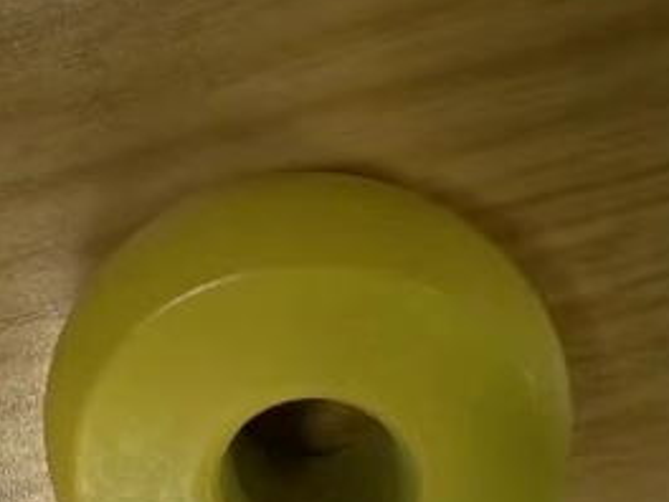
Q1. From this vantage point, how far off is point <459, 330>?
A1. Point <459, 330> sits 8.0 centimeters from the camera.

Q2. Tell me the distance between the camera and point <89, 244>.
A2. Along the camera's viewing axis, point <89, 244> is 9.5 centimeters out.

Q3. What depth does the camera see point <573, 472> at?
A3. Measured from the camera, point <573, 472> is 10.9 centimeters away.

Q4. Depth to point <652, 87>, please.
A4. The photo places point <652, 87> at a depth of 9.3 centimeters.

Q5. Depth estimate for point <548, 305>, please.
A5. The camera sees point <548, 305> at a depth of 10.1 centimeters.

